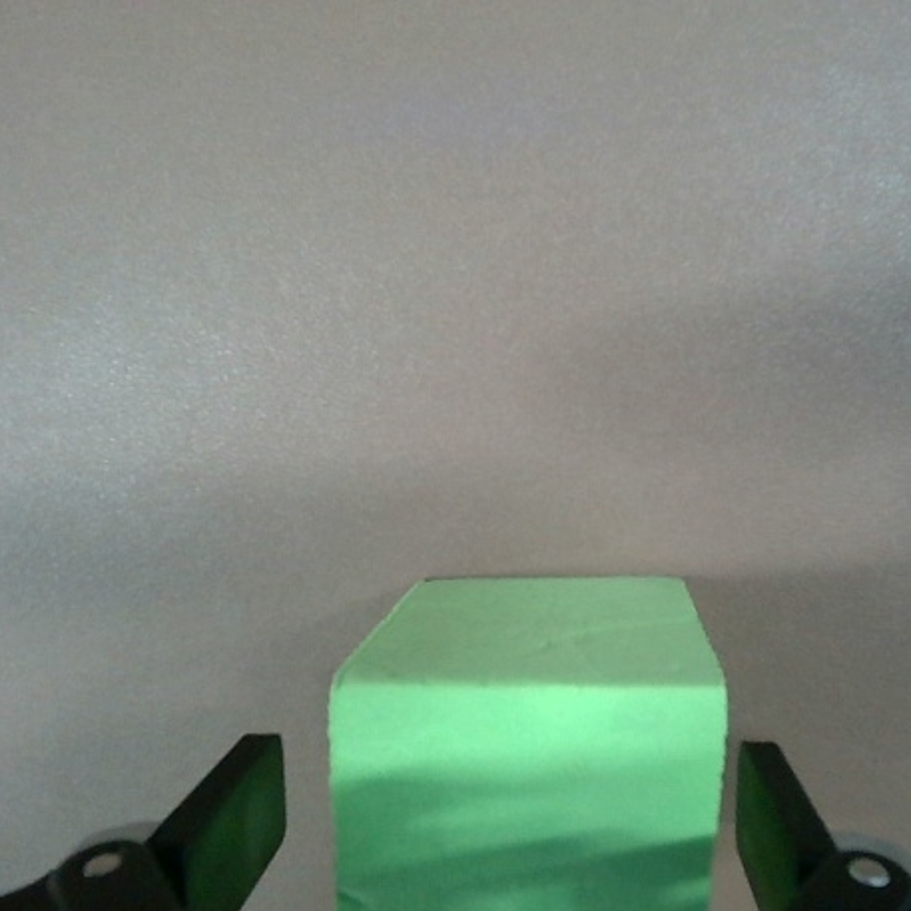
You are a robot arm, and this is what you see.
(1) How far off is the green block at x=529, y=726 from the fingertips in each gripper direction in millimeters? Roughly is fine.
Solution: 6 mm right; 32 mm up; 49 mm back
